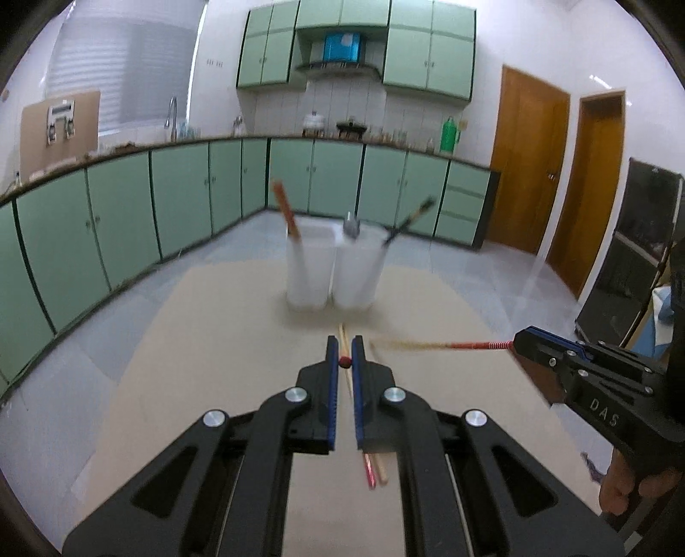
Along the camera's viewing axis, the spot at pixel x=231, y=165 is 1.78 m out.
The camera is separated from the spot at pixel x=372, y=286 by 0.41 m.
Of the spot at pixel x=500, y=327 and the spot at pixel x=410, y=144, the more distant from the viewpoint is the spot at pixel x=410, y=144.
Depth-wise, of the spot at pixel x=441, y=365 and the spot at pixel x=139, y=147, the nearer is the spot at pixel x=441, y=365.
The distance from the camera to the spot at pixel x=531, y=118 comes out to 1.81 m.
